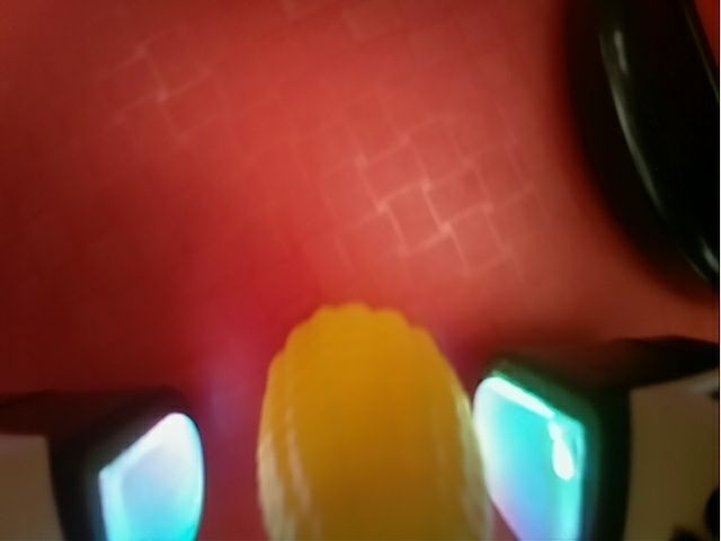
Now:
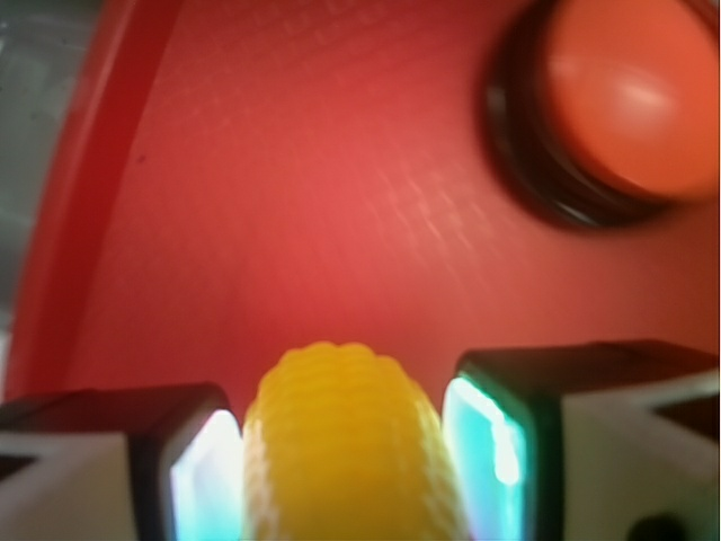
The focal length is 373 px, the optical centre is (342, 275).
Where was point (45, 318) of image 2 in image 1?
out of view
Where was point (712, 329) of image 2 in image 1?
out of view
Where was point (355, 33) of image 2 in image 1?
out of view
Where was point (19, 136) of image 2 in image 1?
out of view
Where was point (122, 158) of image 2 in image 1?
out of view
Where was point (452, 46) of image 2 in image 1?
out of view
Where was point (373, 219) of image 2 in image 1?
[363, 294]
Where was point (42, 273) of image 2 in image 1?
out of view
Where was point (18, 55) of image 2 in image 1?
out of view
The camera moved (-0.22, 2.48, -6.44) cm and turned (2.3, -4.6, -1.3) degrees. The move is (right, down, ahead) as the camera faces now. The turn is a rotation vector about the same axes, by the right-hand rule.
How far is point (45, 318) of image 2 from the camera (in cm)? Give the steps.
Same point in image 1: out of view, so can't triangulate
Depth by eye: about 11.8 cm
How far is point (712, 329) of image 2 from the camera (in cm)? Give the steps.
Same point in image 1: out of view, so can't triangulate
Depth by eye: about 12.6 cm
